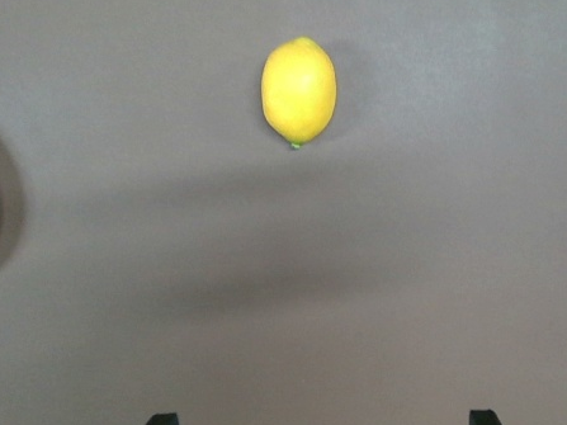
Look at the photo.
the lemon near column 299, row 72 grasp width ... 62 mm
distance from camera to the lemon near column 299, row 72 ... 394 mm
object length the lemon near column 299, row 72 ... 89 mm
